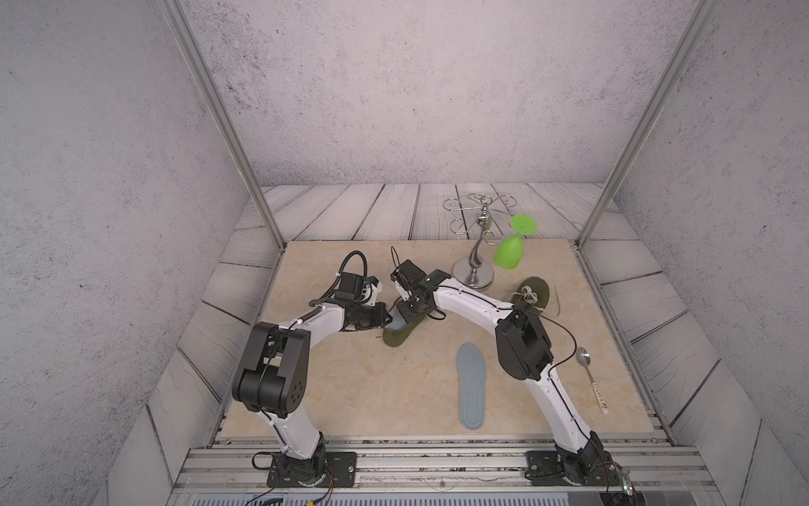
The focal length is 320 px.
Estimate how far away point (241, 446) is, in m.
0.812
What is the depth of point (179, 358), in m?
0.735
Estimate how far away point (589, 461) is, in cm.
64.1
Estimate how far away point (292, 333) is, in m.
0.515
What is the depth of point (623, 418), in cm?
81.7
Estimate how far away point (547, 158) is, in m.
1.010
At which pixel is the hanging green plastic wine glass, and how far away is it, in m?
(508, 251), 0.966 m
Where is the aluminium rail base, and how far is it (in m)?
(420, 463), 0.761 m
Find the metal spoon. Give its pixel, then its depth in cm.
(603, 407), 82.8 cm
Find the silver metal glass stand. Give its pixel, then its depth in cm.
(478, 213), 92.4 cm
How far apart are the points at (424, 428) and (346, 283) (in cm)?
42.1
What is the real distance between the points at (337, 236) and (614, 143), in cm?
99.4
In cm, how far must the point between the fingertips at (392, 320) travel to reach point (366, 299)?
13.6
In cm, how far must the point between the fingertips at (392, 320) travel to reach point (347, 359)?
17.4
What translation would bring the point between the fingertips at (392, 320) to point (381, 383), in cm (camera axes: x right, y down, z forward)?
-2.9, 16.4, -6.3
